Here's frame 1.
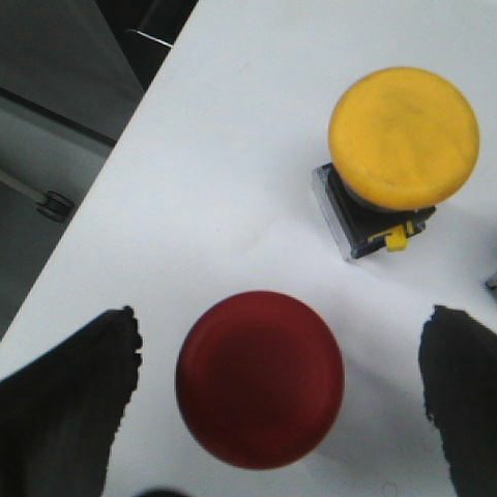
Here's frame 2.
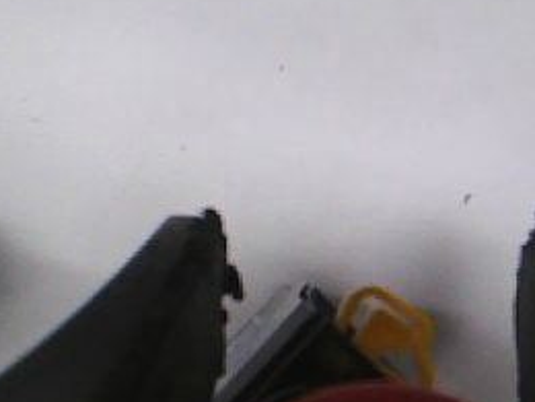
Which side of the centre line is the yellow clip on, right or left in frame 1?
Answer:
Right.
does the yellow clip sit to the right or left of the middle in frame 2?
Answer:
Right.
